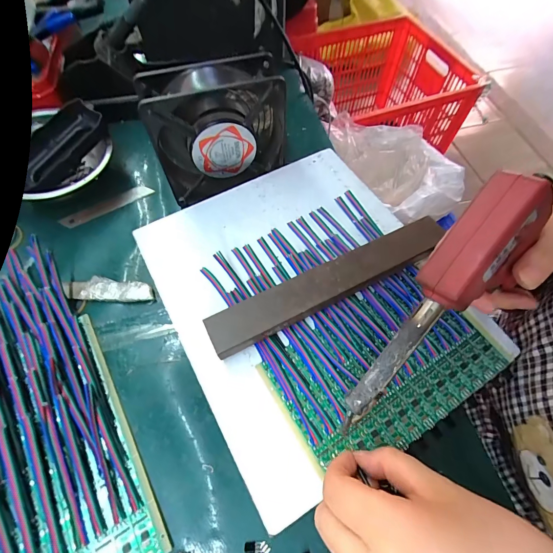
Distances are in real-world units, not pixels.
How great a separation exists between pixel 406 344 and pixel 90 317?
264mm

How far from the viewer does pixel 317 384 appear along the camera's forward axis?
22.7 centimetres

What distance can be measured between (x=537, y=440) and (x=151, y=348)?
29.2cm

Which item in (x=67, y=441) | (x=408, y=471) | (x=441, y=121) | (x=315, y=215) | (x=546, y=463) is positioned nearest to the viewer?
(x=408, y=471)

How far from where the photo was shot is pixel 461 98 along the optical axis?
104.6 centimetres

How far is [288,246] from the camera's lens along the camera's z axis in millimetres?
276

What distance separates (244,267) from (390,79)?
5.364 feet

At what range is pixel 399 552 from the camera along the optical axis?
0.425 feet

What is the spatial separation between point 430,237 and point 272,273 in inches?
5.29

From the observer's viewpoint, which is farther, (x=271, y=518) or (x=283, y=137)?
(x=283, y=137)

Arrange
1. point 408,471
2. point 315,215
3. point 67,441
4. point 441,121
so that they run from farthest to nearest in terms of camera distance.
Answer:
point 441,121 > point 315,215 > point 67,441 > point 408,471

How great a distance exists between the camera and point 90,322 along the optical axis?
0.928 feet

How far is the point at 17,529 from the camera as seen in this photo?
8.09 inches

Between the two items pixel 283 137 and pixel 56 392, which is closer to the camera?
pixel 56 392

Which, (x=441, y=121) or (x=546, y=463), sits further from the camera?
(x=441, y=121)

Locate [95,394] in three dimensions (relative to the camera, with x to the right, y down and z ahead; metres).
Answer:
(-0.140, 0.092, 0.245)

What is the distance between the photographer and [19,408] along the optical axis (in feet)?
0.772

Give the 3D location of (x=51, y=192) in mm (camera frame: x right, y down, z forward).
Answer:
(-218, -81, 306)

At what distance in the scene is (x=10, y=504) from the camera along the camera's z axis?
0.694 feet

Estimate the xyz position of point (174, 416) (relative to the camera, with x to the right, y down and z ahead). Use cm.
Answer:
(-8.0, 11.0, 24.9)

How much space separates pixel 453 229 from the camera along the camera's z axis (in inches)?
7.16

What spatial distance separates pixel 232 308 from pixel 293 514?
0.440 ft
